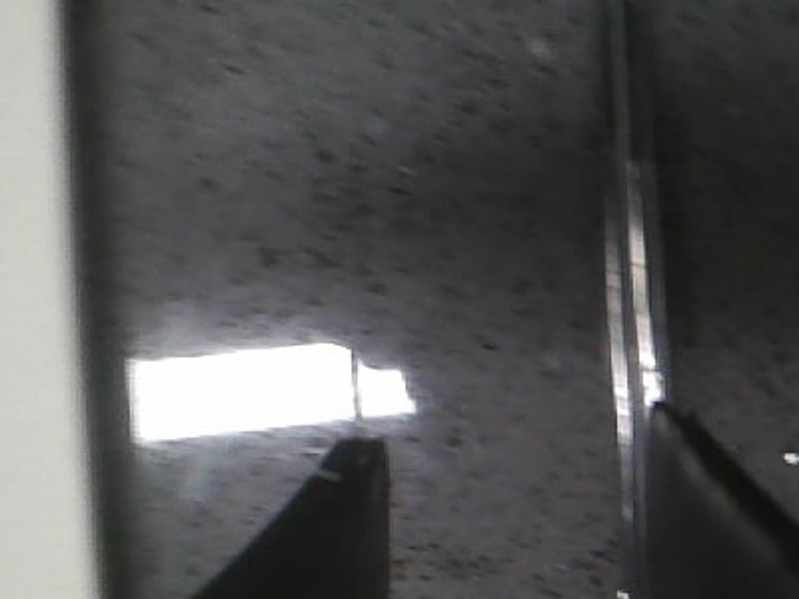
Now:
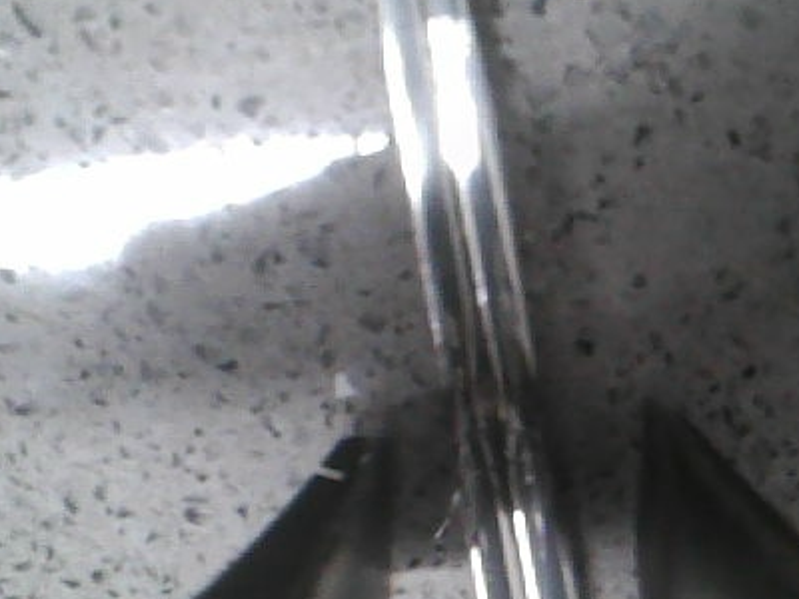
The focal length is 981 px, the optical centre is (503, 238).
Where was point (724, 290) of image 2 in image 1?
[767, 311]
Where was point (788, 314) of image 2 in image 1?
out of view
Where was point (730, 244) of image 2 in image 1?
[770, 285]
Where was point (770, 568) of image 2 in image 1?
on the gripper
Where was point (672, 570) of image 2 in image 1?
on the gripper
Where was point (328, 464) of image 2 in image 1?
on the gripper
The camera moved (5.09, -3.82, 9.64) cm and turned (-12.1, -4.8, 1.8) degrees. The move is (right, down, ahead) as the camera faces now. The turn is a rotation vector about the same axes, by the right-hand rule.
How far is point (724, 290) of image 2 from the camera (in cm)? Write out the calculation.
Match in image 1: (767, 311)
Lens distortion: small
With the camera's turn undone = (767, 311) rotated by (12.1, 4.8, -1.8) degrees = (859, 92)
Disparity in y = 92 − 290 = -198 px
Pixels from centre = 92 − 238 = -146 px
Depth = (focal length × move down − pixels from centre × move ahead) / disparity = (981 × (-3.82) − (-146) × 9.64) / (-198) = (-3747.42 − (-1407.44)) / (-198) = -2339.98 / (-198) = 11.8 cm
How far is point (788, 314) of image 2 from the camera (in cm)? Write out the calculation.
Match in image 1: out of view, so can't triangulate
Depth by eye ≈ 11.8 cm
